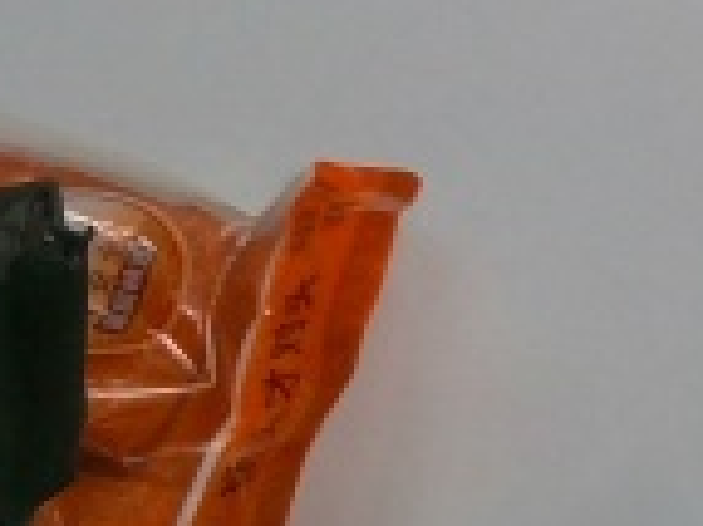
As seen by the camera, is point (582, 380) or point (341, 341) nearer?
point (341, 341)

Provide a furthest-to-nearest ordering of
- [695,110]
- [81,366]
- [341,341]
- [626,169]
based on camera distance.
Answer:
[695,110]
[626,169]
[341,341]
[81,366]

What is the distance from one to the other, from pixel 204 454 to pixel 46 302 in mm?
96

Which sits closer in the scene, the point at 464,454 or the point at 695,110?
the point at 464,454

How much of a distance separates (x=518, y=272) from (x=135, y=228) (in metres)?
0.09

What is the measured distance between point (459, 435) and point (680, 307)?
0.218 ft

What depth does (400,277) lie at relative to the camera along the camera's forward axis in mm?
230

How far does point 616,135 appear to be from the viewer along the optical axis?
279 millimetres

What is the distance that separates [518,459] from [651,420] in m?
0.03

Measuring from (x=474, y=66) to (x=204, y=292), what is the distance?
0.430 ft

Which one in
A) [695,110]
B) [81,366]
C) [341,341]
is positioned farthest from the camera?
[695,110]

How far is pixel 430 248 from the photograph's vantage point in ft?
0.78

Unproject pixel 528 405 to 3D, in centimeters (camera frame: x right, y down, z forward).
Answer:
(3.5, 2.8, 21.0)

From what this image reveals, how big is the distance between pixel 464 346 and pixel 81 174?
8.1cm

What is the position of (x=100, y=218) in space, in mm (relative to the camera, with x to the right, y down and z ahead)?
(-43, -8, 194)

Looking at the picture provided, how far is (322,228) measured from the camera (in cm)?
20.3

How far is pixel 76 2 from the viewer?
0.29 m

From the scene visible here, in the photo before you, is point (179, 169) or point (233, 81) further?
point (233, 81)

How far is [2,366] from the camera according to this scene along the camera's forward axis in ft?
0.26

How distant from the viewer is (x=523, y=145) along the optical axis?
0.884ft

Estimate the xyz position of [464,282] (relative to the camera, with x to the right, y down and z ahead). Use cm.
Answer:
(2.5, 0.4, 23.2)

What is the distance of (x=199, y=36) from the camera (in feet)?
0.93

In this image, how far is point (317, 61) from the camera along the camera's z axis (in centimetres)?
28.3
